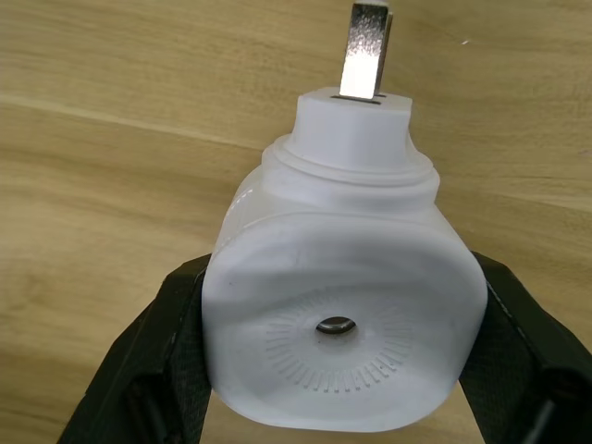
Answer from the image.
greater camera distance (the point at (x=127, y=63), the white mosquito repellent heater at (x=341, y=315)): the point at (x=127, y=63)
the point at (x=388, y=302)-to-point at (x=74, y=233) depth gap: 0.048m
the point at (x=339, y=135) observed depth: 0.064m
